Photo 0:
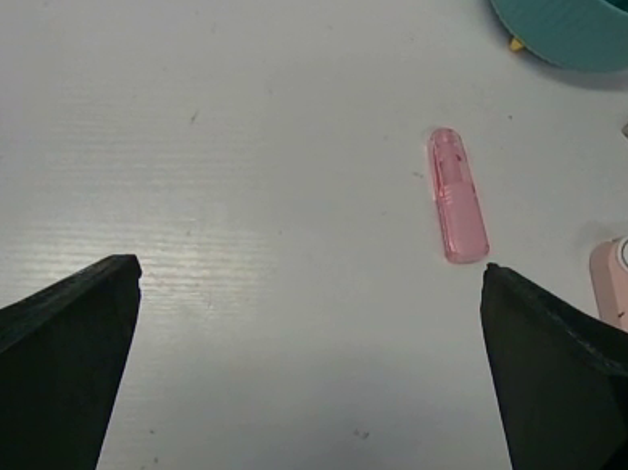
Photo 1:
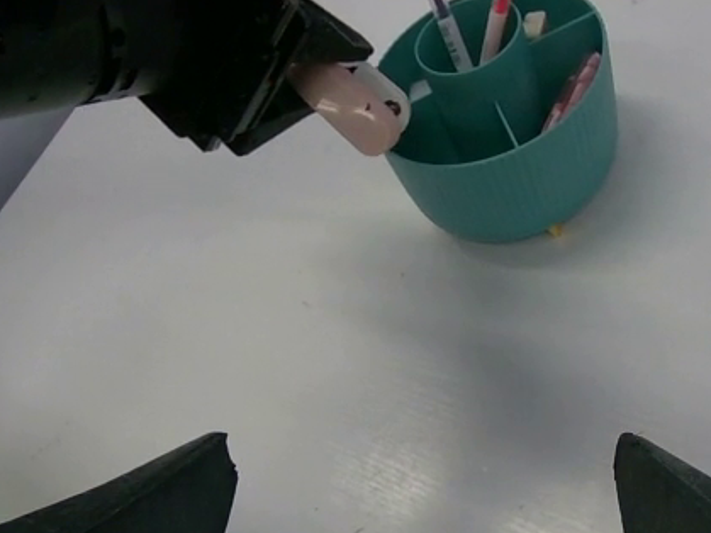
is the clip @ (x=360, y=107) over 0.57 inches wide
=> yes
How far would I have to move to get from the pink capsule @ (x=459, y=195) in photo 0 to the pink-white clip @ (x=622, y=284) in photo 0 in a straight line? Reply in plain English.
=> That's roughly 4.4 inches.
